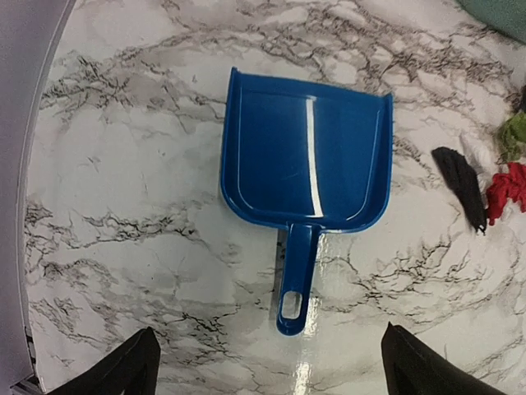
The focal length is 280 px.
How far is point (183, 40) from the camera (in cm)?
20.6
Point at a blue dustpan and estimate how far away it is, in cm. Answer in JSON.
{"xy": [307, 147], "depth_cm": 19.9}
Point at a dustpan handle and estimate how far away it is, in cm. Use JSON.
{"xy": [302, 240], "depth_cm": 18.1}
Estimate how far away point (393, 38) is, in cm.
20.7
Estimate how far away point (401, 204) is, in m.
0.20
